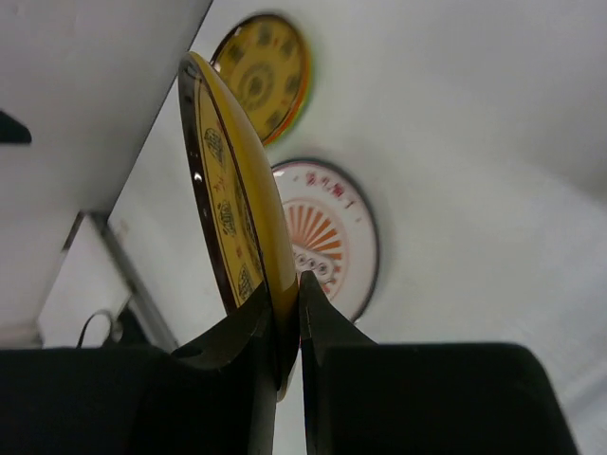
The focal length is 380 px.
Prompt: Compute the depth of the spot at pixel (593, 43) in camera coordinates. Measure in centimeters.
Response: 25.3 cm from the camera.

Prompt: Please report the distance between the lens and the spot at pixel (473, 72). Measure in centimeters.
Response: Roughly 29.6 cm.

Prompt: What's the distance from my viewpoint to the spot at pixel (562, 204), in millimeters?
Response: About 258 mm from the camera.

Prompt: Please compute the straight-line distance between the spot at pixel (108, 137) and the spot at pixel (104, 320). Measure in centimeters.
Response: Around 29.2 cm, point to point.

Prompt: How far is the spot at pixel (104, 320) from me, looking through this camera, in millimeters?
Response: Maybe 584 mm.

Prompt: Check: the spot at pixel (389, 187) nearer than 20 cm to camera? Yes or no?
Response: no

